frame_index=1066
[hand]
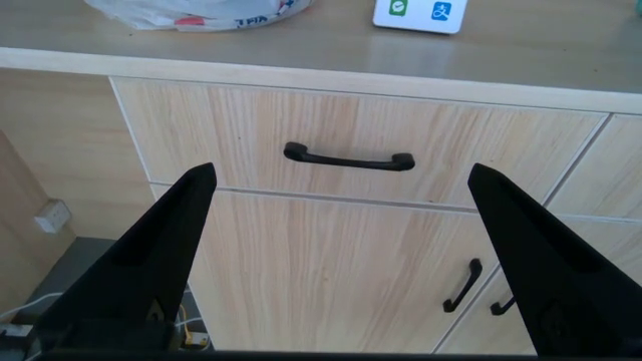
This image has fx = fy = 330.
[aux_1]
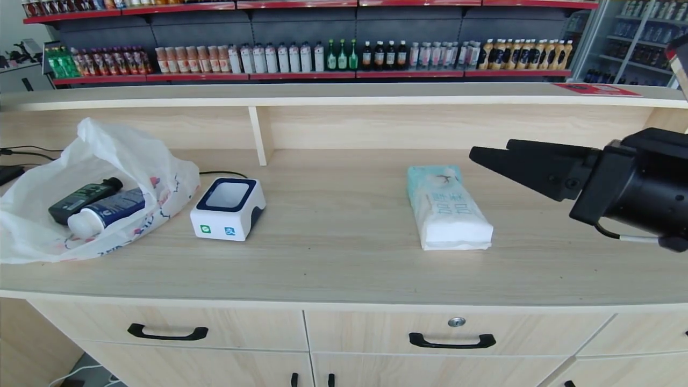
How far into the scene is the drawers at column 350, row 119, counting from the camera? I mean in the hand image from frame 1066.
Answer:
Around 29.1 cm.
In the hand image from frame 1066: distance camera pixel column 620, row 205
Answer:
Around 34.2 cm.
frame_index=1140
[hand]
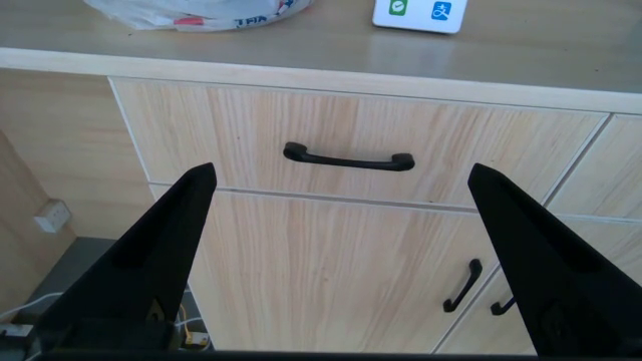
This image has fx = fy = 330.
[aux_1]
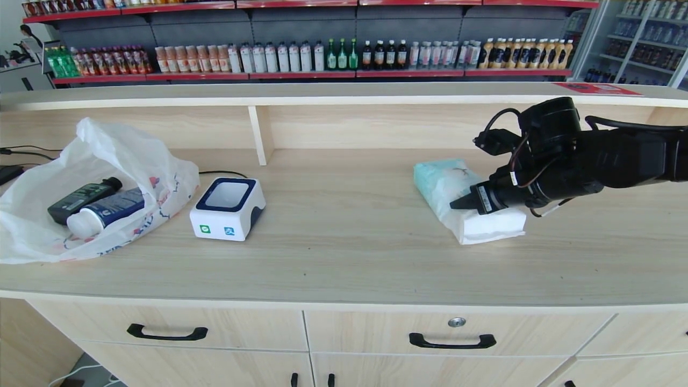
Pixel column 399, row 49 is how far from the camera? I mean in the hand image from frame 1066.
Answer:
Around 31.7 cm.
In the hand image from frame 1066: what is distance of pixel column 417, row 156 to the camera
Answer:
Around 31.3 cm.
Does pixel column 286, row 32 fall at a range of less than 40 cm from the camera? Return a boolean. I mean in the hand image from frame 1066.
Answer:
True
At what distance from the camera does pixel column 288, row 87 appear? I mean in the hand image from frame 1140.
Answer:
Around 27.2 cm.
